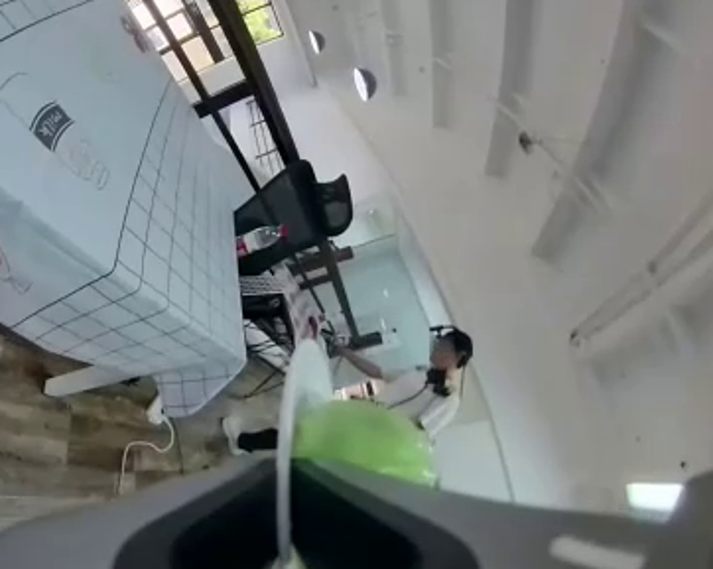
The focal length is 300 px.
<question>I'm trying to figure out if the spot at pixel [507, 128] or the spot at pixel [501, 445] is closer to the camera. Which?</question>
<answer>the spot at pixel [501, 445]</answer>
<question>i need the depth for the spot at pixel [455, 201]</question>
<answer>roughly 4.07 m</answer>
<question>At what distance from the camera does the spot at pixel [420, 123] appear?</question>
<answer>roughly 4.73 m</answer>
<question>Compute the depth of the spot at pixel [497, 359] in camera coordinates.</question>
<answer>roughly 3.18 m</answer>
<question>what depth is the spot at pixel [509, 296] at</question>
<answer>roughly 3.44 m</answer>
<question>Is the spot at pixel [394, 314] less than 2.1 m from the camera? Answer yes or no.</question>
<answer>no</answer>
